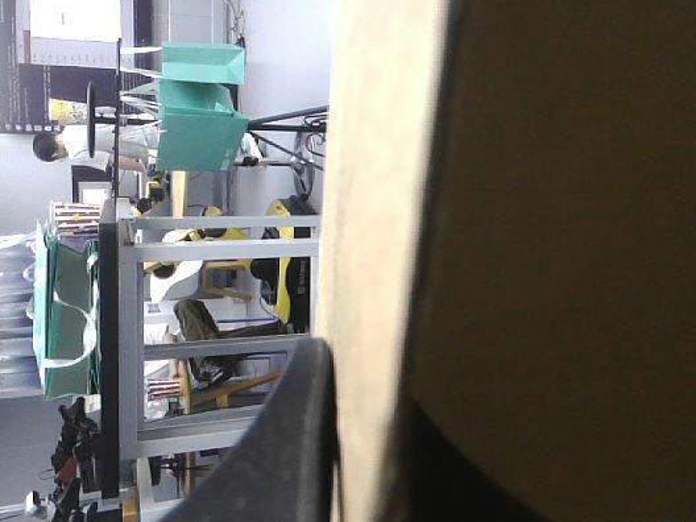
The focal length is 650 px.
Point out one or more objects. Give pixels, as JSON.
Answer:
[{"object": "board", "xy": [574, 195]}]

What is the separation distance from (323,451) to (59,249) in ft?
6.68

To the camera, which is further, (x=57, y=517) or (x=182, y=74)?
(x=182, y=74)

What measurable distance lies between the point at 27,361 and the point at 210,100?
52.21 inches

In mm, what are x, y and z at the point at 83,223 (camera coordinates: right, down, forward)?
(-938, -134, 2299)

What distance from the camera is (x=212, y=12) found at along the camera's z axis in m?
5.60

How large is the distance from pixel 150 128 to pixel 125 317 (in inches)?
53.51

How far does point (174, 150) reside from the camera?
9.710ft

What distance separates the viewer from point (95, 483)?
2001 mm

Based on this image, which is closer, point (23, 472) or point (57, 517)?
point (57, 517)

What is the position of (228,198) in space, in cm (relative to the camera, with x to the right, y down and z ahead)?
(-98.6, -51.8, 533.8)

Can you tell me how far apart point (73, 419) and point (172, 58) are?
162.4cm

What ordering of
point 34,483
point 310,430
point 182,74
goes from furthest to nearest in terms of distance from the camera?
point 34,483 > point 182,74 > point 310,430

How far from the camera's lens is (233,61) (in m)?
2.98

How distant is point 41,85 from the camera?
5.51 metres

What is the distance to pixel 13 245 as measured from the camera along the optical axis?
7.431ft

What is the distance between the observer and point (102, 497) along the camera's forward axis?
1913 millimetres

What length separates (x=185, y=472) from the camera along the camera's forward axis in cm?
332.1
